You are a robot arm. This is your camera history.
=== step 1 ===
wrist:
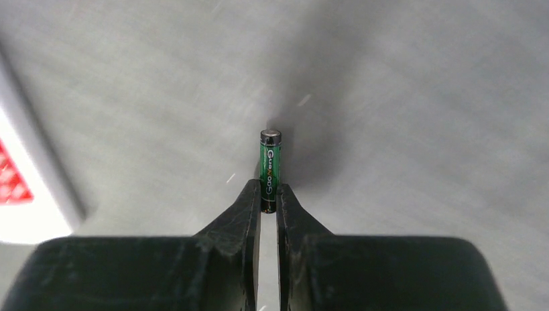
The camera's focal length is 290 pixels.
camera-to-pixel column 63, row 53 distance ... 13.3 centimeters
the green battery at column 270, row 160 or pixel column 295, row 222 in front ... pixel column 295, row 222
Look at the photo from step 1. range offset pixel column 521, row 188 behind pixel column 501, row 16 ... 3.0 centimeters
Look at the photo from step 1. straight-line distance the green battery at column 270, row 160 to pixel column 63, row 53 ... 10.8 centimeters
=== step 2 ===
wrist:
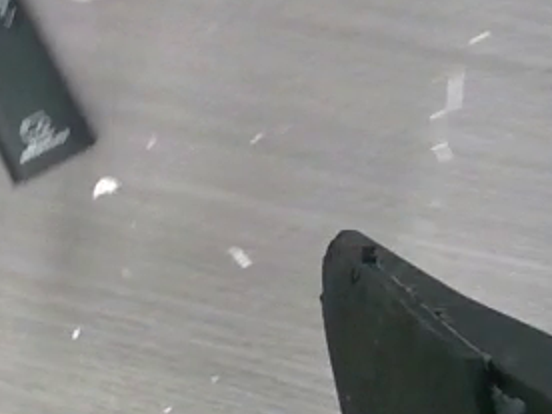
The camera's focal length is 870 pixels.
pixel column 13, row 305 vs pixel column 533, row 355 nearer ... pixel column 533, row 355
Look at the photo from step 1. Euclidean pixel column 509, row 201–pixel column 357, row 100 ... 9.4 centimeters
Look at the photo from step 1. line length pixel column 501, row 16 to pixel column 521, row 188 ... 8.1 centimeters
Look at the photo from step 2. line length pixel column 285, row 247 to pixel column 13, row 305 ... 11.8 centimeters
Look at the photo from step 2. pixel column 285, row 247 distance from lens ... 37.1 centimeters
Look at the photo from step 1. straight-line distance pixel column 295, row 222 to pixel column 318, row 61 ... 6.9 centimeters
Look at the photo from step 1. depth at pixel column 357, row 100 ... 12.7 centimeters
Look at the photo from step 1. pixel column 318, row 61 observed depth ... 12.2 centimeters
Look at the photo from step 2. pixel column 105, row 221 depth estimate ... 36.3 centimeters
